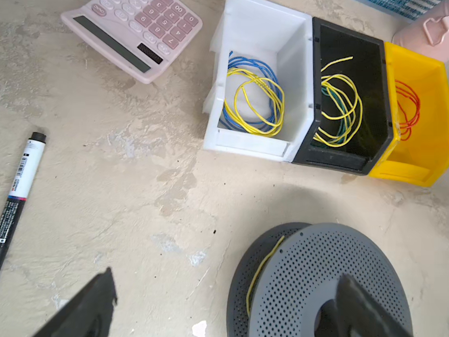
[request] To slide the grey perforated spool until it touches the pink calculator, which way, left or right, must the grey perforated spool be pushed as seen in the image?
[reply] left
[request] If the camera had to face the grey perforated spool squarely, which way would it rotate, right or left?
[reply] right
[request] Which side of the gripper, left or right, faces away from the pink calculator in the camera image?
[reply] right
